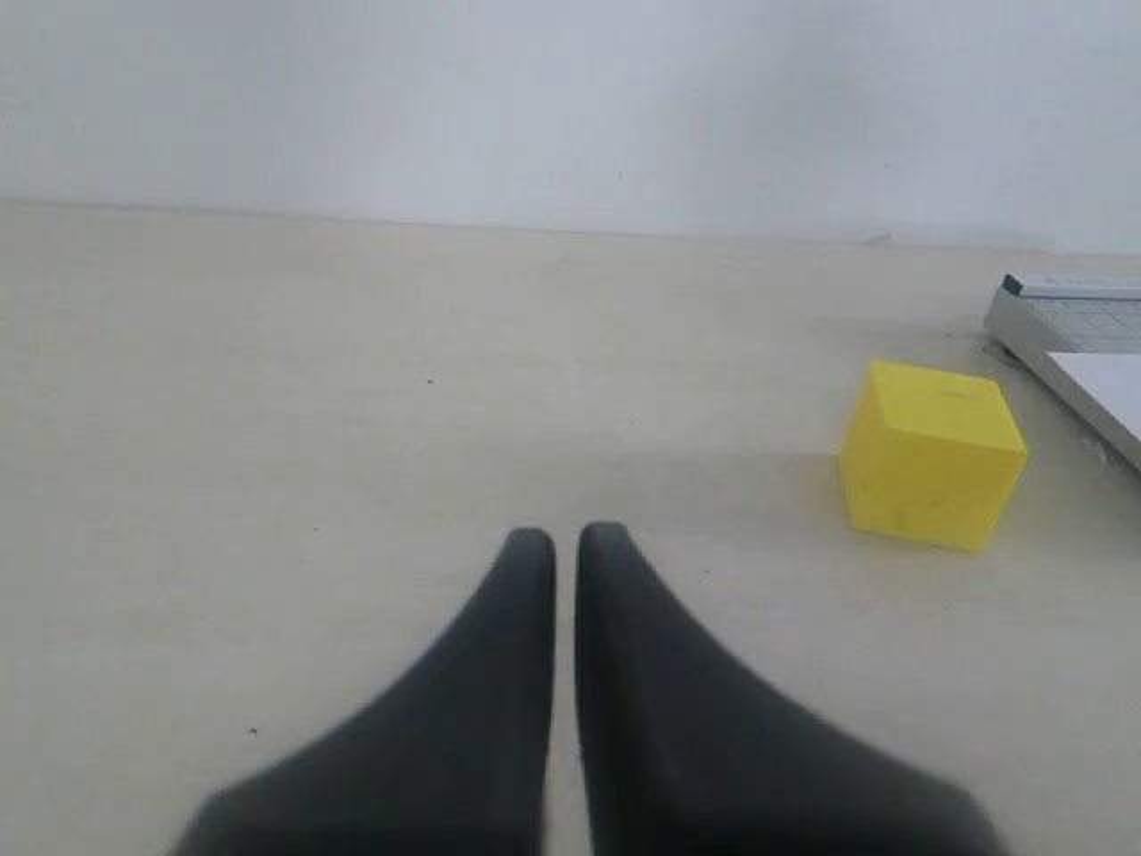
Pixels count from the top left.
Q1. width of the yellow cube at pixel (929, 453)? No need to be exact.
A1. approximately 3 inches

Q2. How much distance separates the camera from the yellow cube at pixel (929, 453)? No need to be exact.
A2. approximately 15 inches

